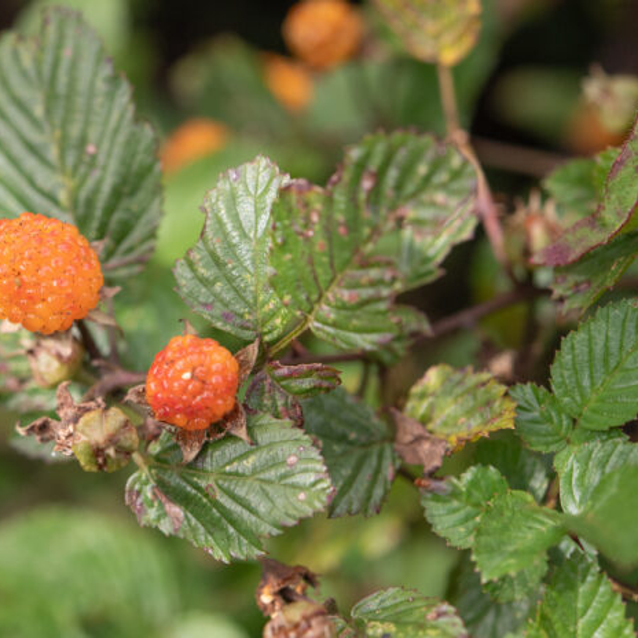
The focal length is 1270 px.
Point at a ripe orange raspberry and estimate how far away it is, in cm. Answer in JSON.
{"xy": [39, 272], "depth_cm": 14.3}
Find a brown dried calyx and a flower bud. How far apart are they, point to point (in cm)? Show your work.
Brown dried calyx: pixel (87, 432), depth ≈ 14.0 cm
Flower bud: pixel (105, 440), depth ≈ 14.0 cm
Offset across the image ≈ 0.2 cm
Depth offset = 14.0 - 14.0 = 0.0 cm
Distance = √(offset across the image² + depth offset²) = √(0.2² + 0.0²) = 0.2 cm
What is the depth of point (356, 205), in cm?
15.6
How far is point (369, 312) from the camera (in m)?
0.154
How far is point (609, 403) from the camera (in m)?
0.144
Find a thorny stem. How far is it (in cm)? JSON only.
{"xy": [480, 176], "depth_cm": 17.5}
